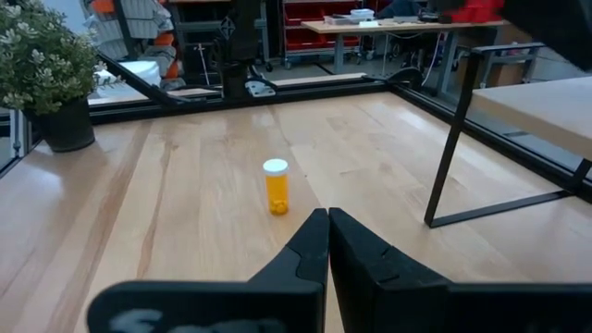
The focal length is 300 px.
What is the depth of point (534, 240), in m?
0.30
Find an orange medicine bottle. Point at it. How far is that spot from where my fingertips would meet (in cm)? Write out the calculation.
Where the fingertips would meet: pixel (326, 219), depth ≈ 10.9 cm
Orange medicine bottle: pixel (274, 166), depth ≈ 31.6 cm
Forward = object depth - fingertip depth = 31.6 - 10.9 = 20.7 cm
Right of the fingertips ≈ -3.5 cm
Down from the fingertips ≈ -2.1 cm
Total distance = √(forward² + right² + down²) = √(20.7² + (-3.5)² + (-2.1)²) = 21.1 cm
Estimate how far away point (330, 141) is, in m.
0.50
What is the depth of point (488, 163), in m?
0.43
